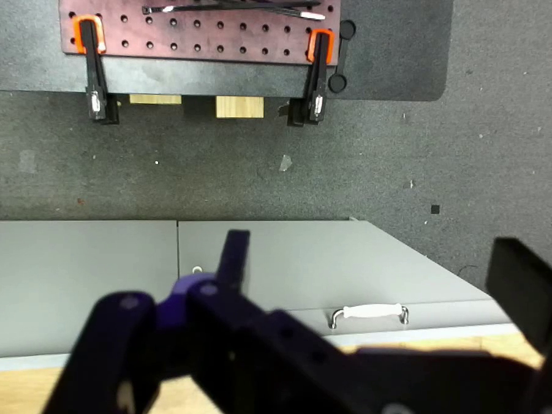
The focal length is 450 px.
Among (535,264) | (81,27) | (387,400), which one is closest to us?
(387,400)

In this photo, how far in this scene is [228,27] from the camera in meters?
0.408

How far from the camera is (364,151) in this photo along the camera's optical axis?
1255mm

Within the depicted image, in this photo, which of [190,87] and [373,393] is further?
[190,87]

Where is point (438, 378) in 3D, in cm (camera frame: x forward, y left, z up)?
(8.8, -3.2, -3.4)

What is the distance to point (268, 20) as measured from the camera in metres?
0.414

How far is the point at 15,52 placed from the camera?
38.6 cm

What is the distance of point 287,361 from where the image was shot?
8.3 cm

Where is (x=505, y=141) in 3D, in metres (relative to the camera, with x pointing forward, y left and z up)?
(1.337, -0.683, 0.194)

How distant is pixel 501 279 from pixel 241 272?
0.287 feet

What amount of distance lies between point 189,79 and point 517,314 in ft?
1.136

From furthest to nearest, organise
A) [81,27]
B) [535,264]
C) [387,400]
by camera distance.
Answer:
[81,27] > [535,264] > [387,400]

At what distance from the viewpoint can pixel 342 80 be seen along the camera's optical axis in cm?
44.4

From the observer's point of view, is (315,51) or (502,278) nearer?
(502,278)

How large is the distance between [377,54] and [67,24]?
286 mm

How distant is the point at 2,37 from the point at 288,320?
0.406 m

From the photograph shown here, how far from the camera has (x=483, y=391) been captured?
84mm

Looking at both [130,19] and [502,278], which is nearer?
[502,278]

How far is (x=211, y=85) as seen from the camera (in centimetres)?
41.5

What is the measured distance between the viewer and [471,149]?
4.327 feet

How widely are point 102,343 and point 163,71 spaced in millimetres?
352

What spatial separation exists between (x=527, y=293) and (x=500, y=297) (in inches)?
0.68

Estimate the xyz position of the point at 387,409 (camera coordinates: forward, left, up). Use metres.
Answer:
(0.069, -0.017, -0.031)
